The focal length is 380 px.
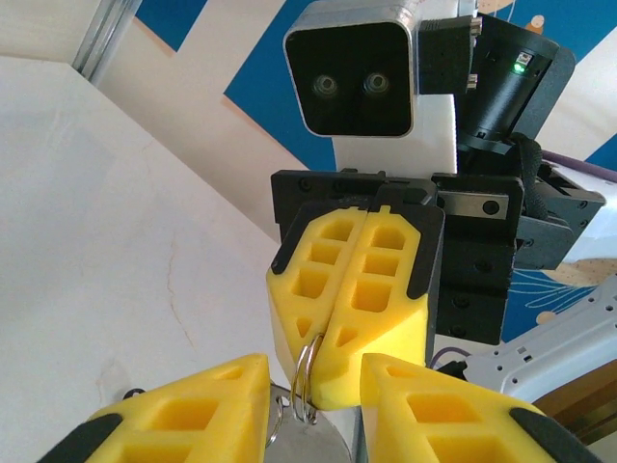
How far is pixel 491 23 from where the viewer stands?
175 mm

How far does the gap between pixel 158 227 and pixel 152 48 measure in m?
0.390

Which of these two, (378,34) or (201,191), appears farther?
(201,191)

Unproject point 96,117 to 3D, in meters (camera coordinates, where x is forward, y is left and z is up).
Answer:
(0.599, 0.338, 0.181)

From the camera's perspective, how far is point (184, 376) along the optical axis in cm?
36.8

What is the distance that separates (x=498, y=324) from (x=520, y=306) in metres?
0.638

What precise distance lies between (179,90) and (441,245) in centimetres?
70.4

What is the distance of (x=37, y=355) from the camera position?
0.295 m

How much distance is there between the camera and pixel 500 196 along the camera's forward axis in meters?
0.143

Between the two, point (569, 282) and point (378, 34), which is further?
point (569, 282)

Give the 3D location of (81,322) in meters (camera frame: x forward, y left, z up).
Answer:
(0.338, 0.205, -0.083)

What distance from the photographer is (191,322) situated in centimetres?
42.5

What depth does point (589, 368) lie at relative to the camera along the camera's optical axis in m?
0.382

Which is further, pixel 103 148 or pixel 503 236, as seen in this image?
pixel 103 148

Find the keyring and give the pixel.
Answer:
(305, 378)

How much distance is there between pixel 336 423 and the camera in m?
0.453

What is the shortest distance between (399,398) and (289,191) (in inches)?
4.50

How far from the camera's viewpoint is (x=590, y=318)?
1.266 ft
